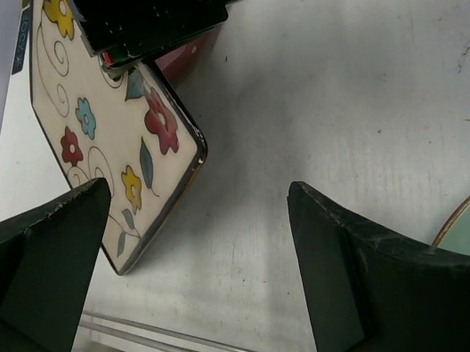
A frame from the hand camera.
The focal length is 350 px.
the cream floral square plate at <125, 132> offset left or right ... Left 5.1 cm
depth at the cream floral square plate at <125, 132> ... 23.1 cm
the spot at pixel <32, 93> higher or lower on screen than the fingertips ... Higher
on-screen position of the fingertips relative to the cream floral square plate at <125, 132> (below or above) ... Below
